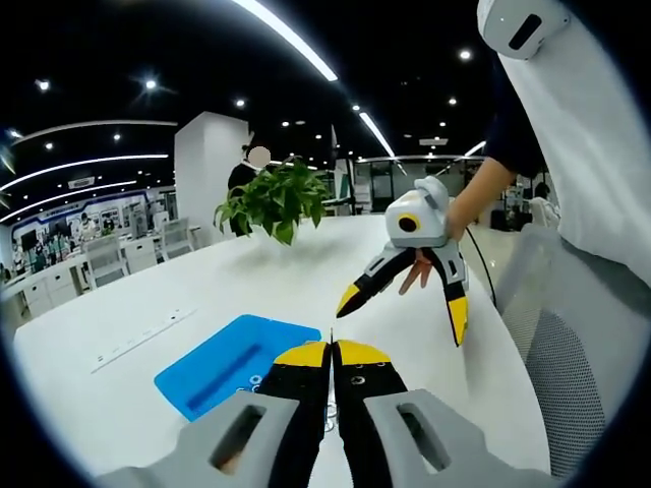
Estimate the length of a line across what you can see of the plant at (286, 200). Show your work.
Actual size ≈ 30.6 cm
Edge pixels: (242, 227), (319, 180)
Size in the image = √((319 - 242)² + (227 - 180)²) = 90 px
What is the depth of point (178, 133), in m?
2.759
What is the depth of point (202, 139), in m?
2.553
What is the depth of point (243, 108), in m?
3.032
